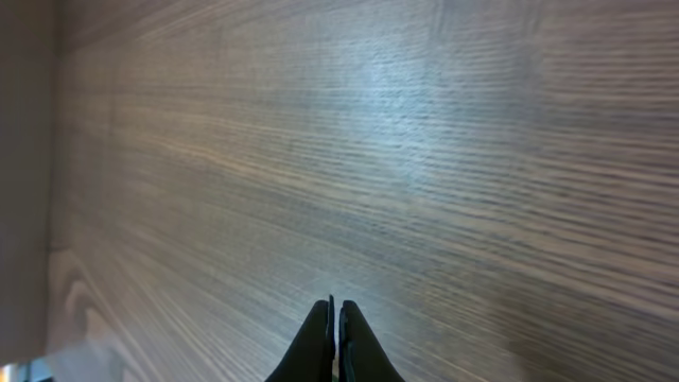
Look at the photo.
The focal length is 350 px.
Operator: From this vantage point, how far off is pixel [42, 165]?
(A) 54.0 cm (B) 27.3 cm
Robot: (A) 54.0 cm
Operator: what is distance of pixel [295, 342] to the camera
(A) 4.0 cm (B) 12.1 cm (C) 6.9 cm (D) 21.0 cm
Robot: (C) 6.9 cm
Operator: which of pixel [445, 259] and pixel [612, 134] does the camera see from farther away
(A) pixel [612, 134] (B) pixel [445, 259]
Robot: (B) pixel [445, 259]
Operator: How far away from the viewer does pixel [73, 86] sit?
(A) 46.3 cm (B) 98.6 cm
Robot: (A) 46.3 cm
Operator: Measure how far pixel [612, 134] and pixel [73, 86] are from each other.
(A) 137.9 cm (B) 37.8 cm (C) 58.2 cm (D) 89.6 cm
Robot: (C) 58.2 cm
Operator: Work out how far pixel [604, 174] is from the camera's viewpoint.
(A) 10.9 cm (B) 5.8 cm (C) 3.1 cm (D) 20.6 cm
Robot: (A) 10.9 cm
Operator: Please give distance of pixel [469, 350] from pixel [445, 259].
(A) 5.8 cm (B) 3.7 cm
Robot: (B) 3.7 cm
